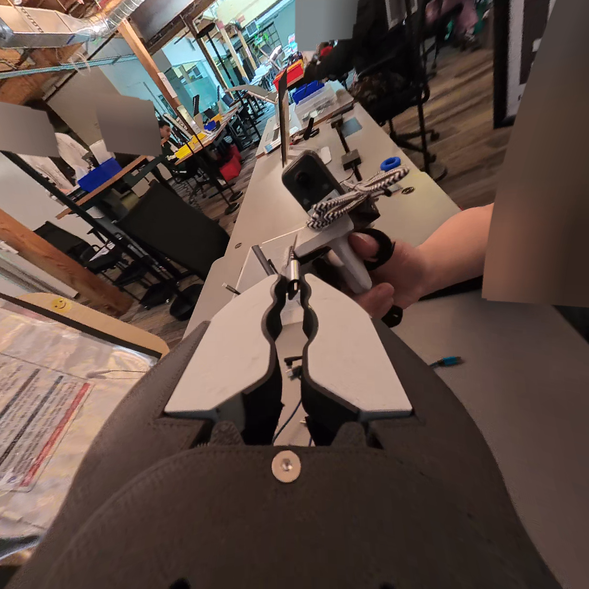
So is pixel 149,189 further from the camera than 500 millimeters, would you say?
yep
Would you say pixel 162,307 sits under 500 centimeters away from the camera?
yep
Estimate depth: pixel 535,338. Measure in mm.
327 millimeters or so.
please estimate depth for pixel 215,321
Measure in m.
Its depth is about 0.094 meters.
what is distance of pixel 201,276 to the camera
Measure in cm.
About 104.3 centimeters.
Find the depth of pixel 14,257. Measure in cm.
I'd say 343.8 centimeters.
